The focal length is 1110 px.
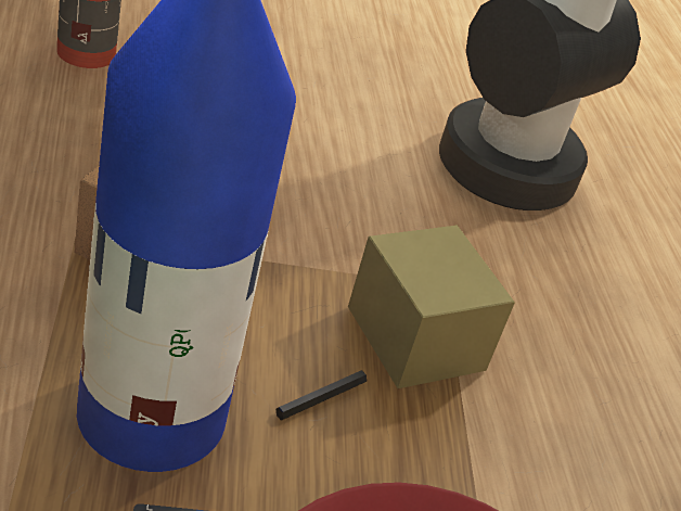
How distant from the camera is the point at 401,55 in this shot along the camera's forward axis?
1.08 m

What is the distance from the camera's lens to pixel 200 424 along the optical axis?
2.053 ft

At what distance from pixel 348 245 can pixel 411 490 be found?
247mm

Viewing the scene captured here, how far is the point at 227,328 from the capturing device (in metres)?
0.58

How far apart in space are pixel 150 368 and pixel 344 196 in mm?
331

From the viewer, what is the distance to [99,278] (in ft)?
1.87

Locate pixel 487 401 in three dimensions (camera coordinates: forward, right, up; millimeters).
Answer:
(738, 98, -98)

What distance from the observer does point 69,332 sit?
2.318 feet

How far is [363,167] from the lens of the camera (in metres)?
0.92

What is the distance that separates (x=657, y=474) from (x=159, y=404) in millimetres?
333

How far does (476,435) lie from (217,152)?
304 mm

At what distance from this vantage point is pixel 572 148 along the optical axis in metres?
0.94

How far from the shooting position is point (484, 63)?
2.883 feet

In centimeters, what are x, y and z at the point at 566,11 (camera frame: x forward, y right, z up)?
(83.1, 17.0, 18.4)

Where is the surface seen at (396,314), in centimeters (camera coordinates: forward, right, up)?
(71.7, 3.6, -3.8)

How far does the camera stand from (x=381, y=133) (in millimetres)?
962

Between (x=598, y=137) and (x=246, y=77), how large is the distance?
2.023 ft
